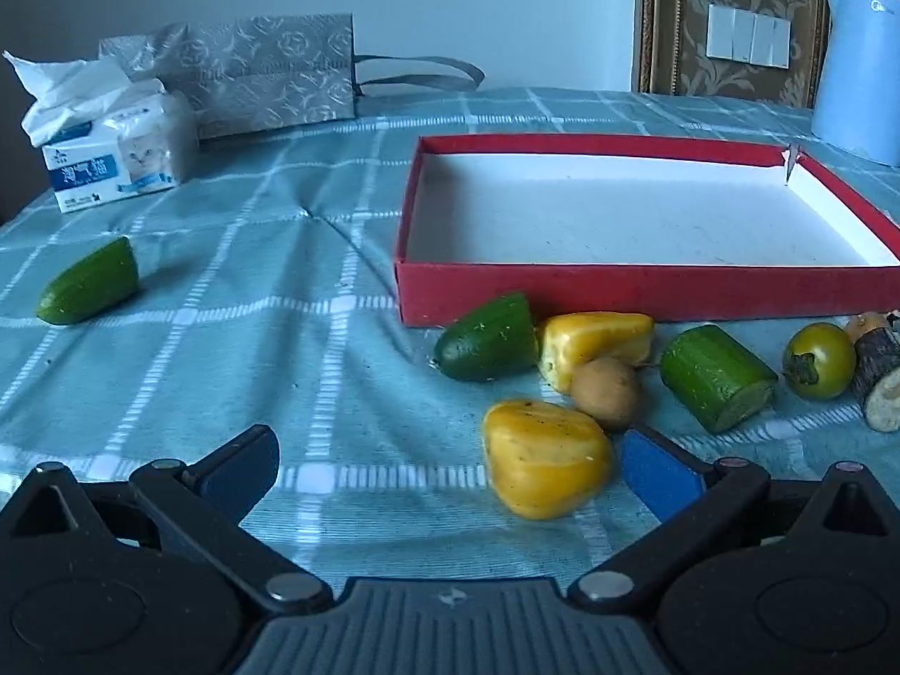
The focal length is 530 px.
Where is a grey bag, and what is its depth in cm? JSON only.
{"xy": [266, 73], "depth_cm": 50.0}
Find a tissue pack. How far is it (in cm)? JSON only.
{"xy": [109, 152], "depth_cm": 37.5}
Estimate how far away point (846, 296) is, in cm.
22.8
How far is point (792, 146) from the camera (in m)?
0.368
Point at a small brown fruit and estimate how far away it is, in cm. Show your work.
Pixel: (606, 393)
Edge pixels: (577, 367), (638, 411)
Span in pixels = √((638 - 577)² + (411 - 367)²) = 75 px
Real span ≈ 2.7 cm
Depth = focal length · real span / span in pixels = 530 · 2.7 / 75 = 19.1 cm
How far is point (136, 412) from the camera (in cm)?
19.7
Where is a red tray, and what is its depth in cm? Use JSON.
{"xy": [664, 294], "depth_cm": 22.9}
